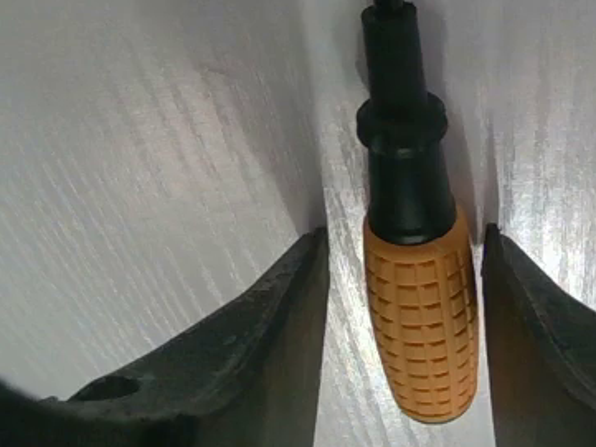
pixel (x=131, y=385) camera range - 8 cm
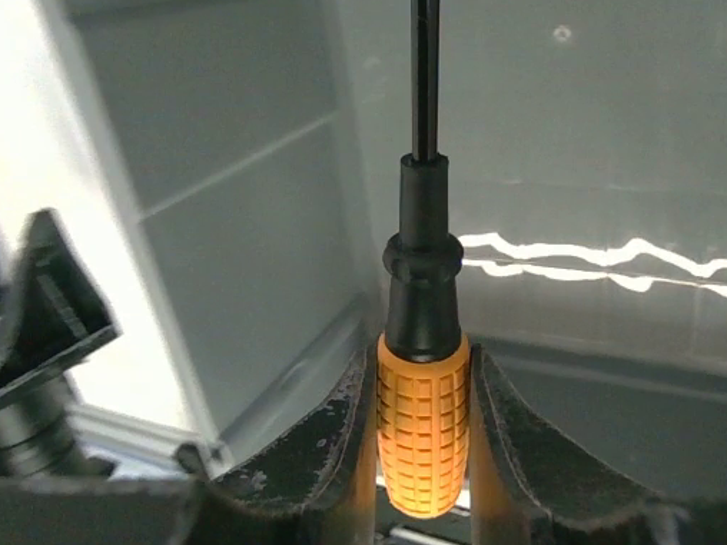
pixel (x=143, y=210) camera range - 25 cm
